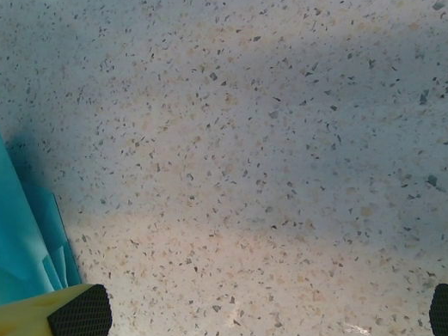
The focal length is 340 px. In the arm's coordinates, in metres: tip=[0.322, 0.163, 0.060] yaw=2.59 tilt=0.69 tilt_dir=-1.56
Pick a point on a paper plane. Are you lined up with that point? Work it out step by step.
Paper plane: pixel (15, 226)
Spot straight below the gripper: (320, 272)
Offset right in the image ≈ -0.169 m
Offset up in the image ≈ 0.019 m
Image right, in the arm's axes = (cos(yaw), sin(yaw)) = (cos(2.59), sin(2.59)) = (-0.852, 0.524)
Image up, in the arm's axes = (-sin(yaw), cos(yaw)) = (-0.524, -0.852)
Move = offset right × image right + offset up × image up = -0.169 × (-0.852, 0.524) + 0.019 × (-0.524, -0.852) = (0.134, -0.105) m
New position = tip + move = (0.322, 0.163) + (0.134, -0.105) = (0.456, 0.058) m
Length of the move = √(0.134² + (-0.105)²) = 0.170 m
Lined up (within 0.02 m)? 0.170 ≥ 0.02, so no
